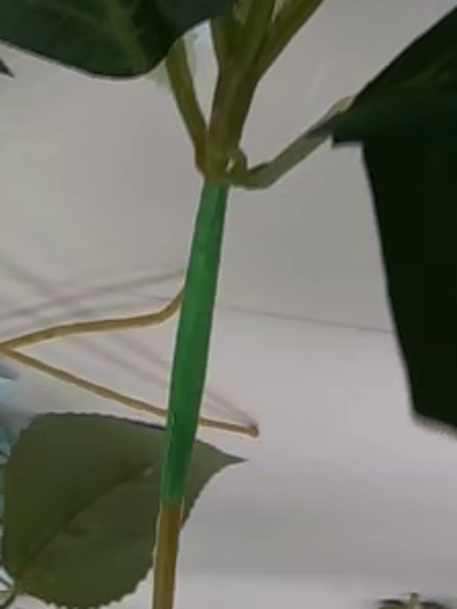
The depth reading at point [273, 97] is 18 cm.
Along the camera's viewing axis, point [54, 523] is 28 cm out.
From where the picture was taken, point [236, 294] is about 25 cm away.
